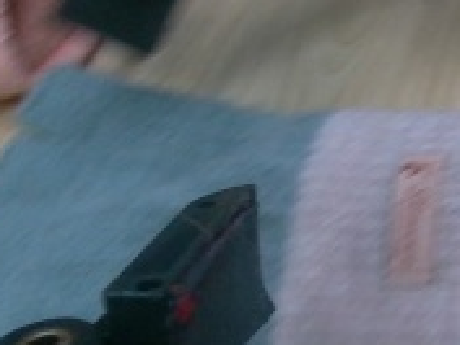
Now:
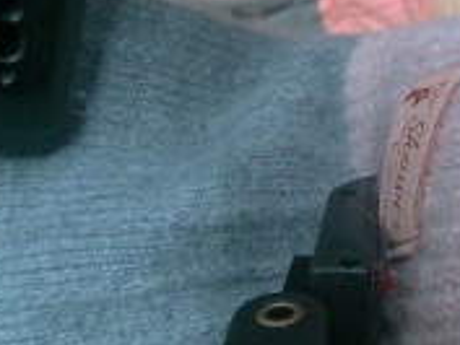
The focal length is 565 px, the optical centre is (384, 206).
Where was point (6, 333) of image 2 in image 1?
out of view
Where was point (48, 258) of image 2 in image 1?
out of view
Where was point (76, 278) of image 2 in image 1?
out of view
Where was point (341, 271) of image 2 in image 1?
on the gripper
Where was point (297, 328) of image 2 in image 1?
on the gripper
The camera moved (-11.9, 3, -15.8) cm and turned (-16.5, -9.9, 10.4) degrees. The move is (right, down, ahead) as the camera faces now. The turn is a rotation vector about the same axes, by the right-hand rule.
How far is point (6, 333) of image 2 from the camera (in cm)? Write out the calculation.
Same point in image 1: out of view, so can't triangulate
Estimated depth ≈ 12.4 cm
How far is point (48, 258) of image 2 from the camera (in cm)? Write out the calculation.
Same point in image 1: out of view, so can't triangulate
Estimated depth ≈ 13.2 cm
